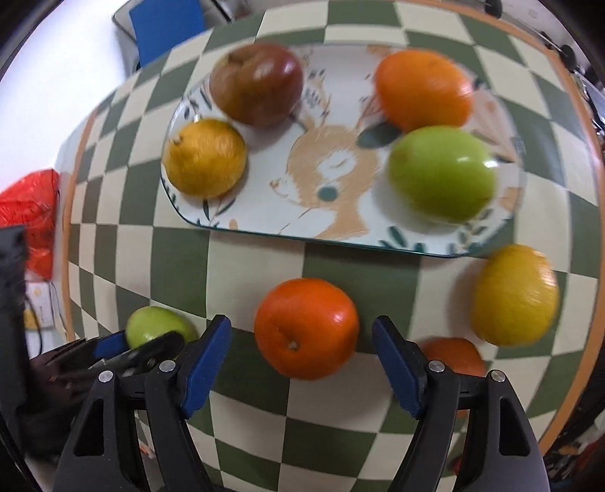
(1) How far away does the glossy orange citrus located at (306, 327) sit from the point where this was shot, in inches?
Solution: about 4.4 inches
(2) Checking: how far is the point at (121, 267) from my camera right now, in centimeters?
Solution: about 22.0 centimeters
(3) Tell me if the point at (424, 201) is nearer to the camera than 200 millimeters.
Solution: yes
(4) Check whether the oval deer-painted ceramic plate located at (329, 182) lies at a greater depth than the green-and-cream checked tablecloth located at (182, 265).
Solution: no
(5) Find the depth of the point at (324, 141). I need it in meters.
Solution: about 0.147 meters
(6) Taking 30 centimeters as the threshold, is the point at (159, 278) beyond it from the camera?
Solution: no
